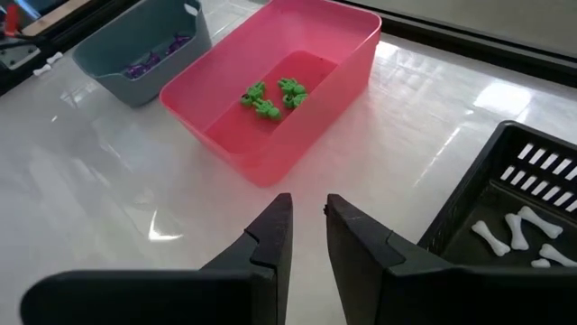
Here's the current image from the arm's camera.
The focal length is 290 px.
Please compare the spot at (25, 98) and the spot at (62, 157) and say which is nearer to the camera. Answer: spot at (62, 157)
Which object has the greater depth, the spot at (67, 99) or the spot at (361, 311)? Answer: spot at (67, 99)
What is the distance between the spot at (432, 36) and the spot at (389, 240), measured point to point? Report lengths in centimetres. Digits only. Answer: 31.8
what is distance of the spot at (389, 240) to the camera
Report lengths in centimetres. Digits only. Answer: 7.0
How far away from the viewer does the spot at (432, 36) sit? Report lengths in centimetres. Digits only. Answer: 31.6
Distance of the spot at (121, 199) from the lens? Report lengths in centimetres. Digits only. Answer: 29.3
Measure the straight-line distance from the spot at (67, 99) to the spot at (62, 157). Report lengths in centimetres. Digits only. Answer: 11.0
